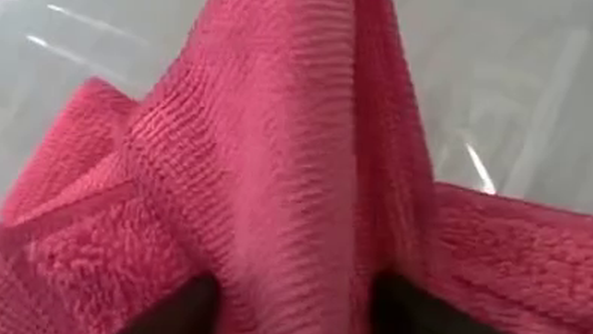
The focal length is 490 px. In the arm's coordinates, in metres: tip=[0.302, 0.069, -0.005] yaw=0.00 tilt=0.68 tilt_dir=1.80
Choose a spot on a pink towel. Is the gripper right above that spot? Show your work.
Pink towel: at (283, 224)
Where the gripper would land: (301, 298)
Error right in the picture ≈ 0.001 m
Error up in the picture ≈ 0.008 m
Picture right, in the arm's axes = (cos(yaw), sin(yaw)) = (cos(0.00), sin(0.00)) = (1.000, 0.000)
Picture up, in the arm's axes = (-sin(yaw), cos(yaw)) = (0.000, 1.000)
Move = error right × picture right + error up × picture up = 0.001 × (1.000, 0.000) + 0.008 × (0.000, 1.000) = (0.001, 0.008) m
Target = tip + move = (0.302, 0.069) + (0.001, 0.008) = (0.303, 0.077) m
Distance to move = √(0.001² + 0.008²) = 0.008 m
Lined up (within 0.02 m)? 0.008 < 0.02, so yes
